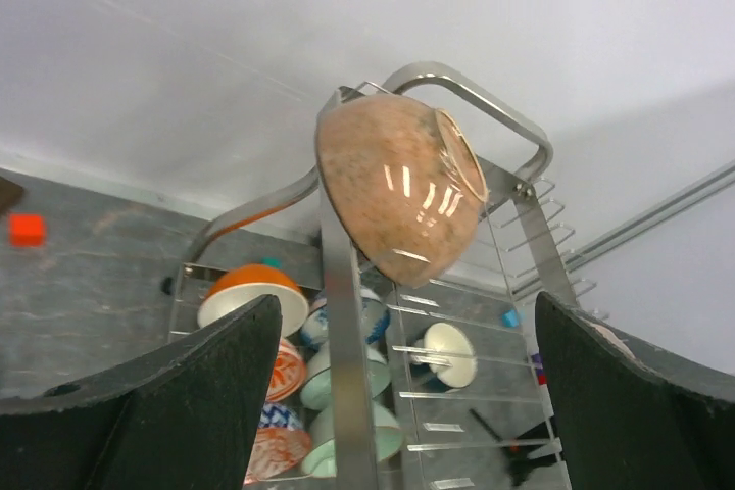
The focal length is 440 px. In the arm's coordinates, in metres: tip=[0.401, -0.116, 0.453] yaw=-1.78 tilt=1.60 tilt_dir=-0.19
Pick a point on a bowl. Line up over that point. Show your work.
Bowl: pixel (252, 281)
Where the gripper would land: below the picture
Error right in the picture ~ 0.019 m
Error up in the picture ~ 0.195 m
Picture right, in the arm's axes = (cos(yaw), sin(yaw)) = (cos(-1.78), sin(-1.78)) = (-0.208, -0.978)
Picture up, in the arm's axes = (-sin(yaw), cos(yaw)) = (0.978, -0.208)
Move = error right * picture right + error up * picture up = 0.019 * (-0.208, -0.978) + 0.195 * (0.978, -0.208) = (0.187, -0.059) m
New position = tip + move = (0.401, -0.116) + (0.187, -0.059) = (0.588, -0.175) m
Length of the move = sqrt(0.187**2 + (-0.059)**2) = 0.196 m
Already lined up (within 0.02 m)? 0.196 >= 0.02, so no
